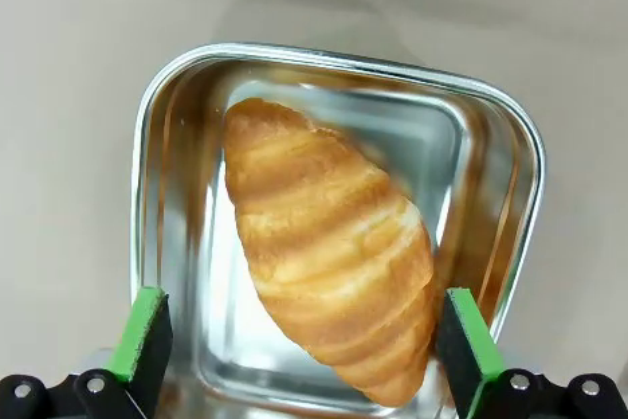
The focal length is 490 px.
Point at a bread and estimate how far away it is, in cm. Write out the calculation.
Pixel: (337, 249)
Edges: (251, 274), (421, 221)
Span in the image = √((421 - 251)² + (274 - 221)²) = 178 px
True span ≈ 6.2 cm
Depth = focal length × true span / span in the image = 490 × 6.2 / 178 = 17.1 cm
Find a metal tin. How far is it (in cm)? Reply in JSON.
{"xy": [451, 136], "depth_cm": 18.5}
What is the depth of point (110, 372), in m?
0.09
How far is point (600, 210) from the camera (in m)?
0.20
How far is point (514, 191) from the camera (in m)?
0.15
